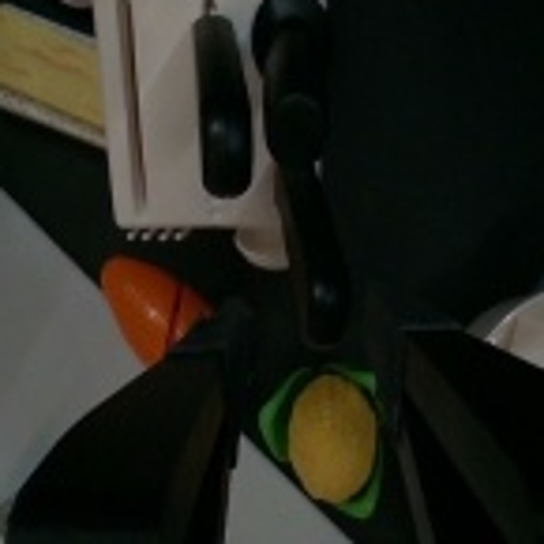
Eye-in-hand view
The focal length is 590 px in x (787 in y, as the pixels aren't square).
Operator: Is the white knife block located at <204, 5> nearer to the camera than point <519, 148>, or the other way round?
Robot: The white knife block located at <204, 5>
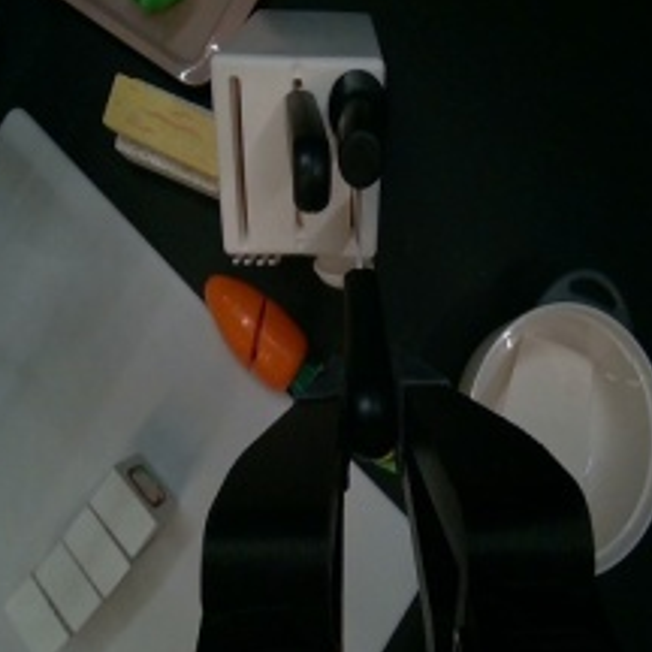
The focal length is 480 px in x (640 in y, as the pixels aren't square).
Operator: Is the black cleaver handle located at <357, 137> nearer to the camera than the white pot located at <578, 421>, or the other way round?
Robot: The black cleaver handle
